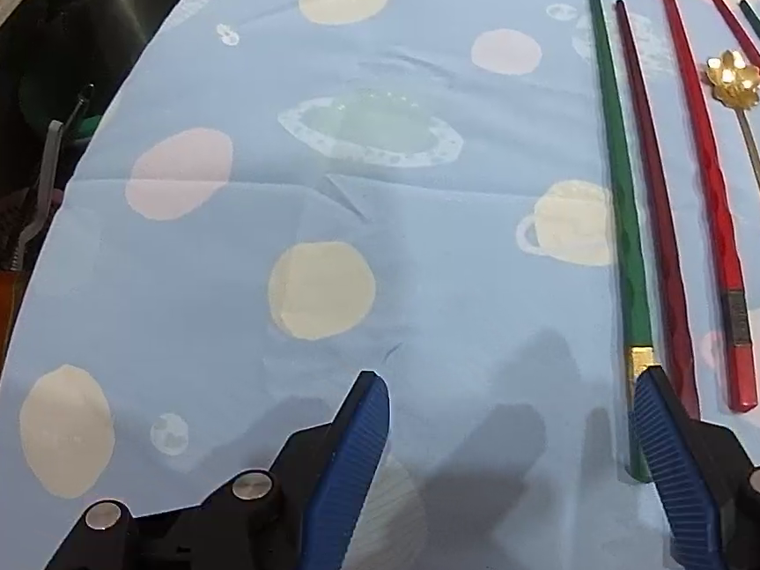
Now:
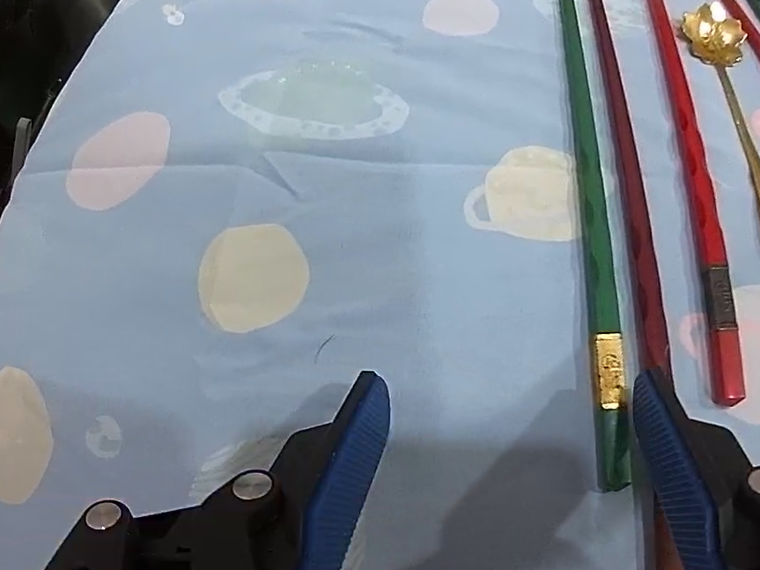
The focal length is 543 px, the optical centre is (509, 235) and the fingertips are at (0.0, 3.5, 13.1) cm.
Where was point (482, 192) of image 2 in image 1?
[531, 220]
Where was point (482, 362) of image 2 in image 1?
[530, 371]
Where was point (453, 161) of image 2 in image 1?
[506, 191]
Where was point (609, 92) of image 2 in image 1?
[642, 131]
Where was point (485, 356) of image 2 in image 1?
[533, 366]
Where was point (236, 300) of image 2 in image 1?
[305, 310]
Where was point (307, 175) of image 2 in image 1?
[371, 198]
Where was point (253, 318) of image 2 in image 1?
[322, 327]
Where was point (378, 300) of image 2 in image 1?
[439, 314]
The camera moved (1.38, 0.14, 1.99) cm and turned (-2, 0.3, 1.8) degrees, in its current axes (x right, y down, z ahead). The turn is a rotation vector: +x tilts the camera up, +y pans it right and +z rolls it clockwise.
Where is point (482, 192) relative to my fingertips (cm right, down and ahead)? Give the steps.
Same point in image 1: (531, 220)
Lens distortion: small
With the camera's turn undone = (531, 220) rotated by (2, -0.3, -1.8) degrees = (527, 200)
Shift in x = 527 - 482 = 45 px
Pixels from centre = 527 - 509 = 18 px
Depth = (focal length * move right - pixels from centre * move ahead) / shift = (543 * 1.38 - 18 * 1.99) / 45 = (749.34 - 35.82) / 45 = 713.52 / 45 = 15.9 cm
Right of the camera = (x - centre x) * depth / focal length = (482 - 509) * 15.9 / 543 = -0.8 cm
Down from the camera = (y - centre y) * depth / focal length = (192 - 235) * 15.9 / 543 = -1.3 cm
From the fingertips = (right, down, depth) - fingertips = (-0.8, -1.3, 15.9) - (0.0, 3.5, 13.1) = (-0.8, -4.8, 2.8) cm
Between the fingers? no
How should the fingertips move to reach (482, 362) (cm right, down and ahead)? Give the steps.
Same point in image 1: (530, 371)
Lens distortion: small
With the camera's turn undone = (530, 371) rotated by (2, -0.3, -1.8) degrees = (531, 350)
Shift in x = 531 - 482 = 49 px
Pixels from centre = 531 - 509 = 22 px
Depth = (focal length * move right - pixels from centre * move ahead) / shift = (543 * 1.38 - 22 * 1.99) / 49 = (749.34 - 43.78) / 49 = 705.56 / 49 = 14.4 cm
Right of the camera = (x - centre x) * depth / focal length = (482 - 509) * 14.4 / 543 = -0.7 cm
Down from the camera = (y - centre y) * depth / focal length = (362 - 235) * 14.4 / 543 = 3.4 cm
From the fingertips = (right, down, depth) - fingertips = (-0.7, 3.4, 14.4) - (0.0, 3.5, 13.1) = (-0.7, -0.1, 1.3) cm
Between the fingers? maybe
